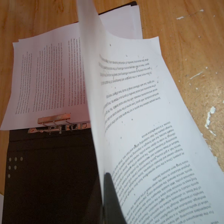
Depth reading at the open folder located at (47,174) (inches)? ~9.0 inches
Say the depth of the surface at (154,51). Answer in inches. ~8.8 inches
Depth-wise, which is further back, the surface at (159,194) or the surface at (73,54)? the surface at (73,54)
